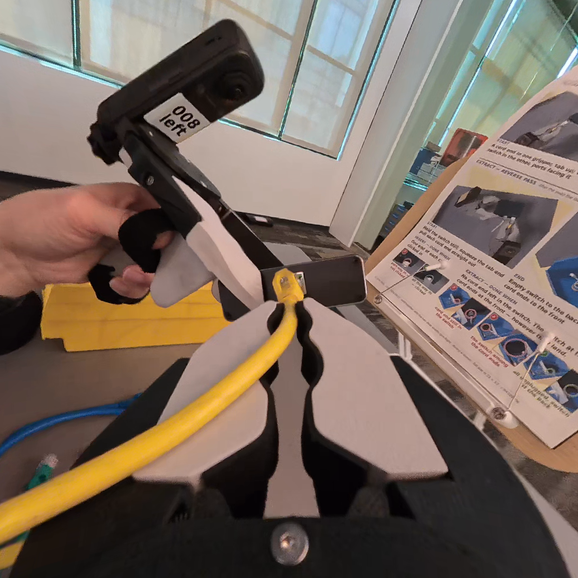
Prompt: I'd like the distance from the camera to the point at [387, 172]. In mm, please.
Response: 3571

Prompt: The point at [558, 521] vs the point at [263, 474]: is the first one nearer the camera? Write 1 for yes and 0 for no.
Response: 0

Prompt: What depth would a depth sensor at the camera report for the point at [492, 310] (mm)?
Response: 345

Prompt: What's the depth to the point at [539, 16] (mm)?
Response: 3741

Prompt: For the log: distance between the point at [492, 310] and the point at [246, 399] (mm)?
Response: 355

Prompt: Between the point at [387, 172] and the point at [263, 474], what's the distance (mm)?
Response: 3871

Prompt: I want to know how far the point at [246, 399] is from the camera. In mm, please.
Response: 79

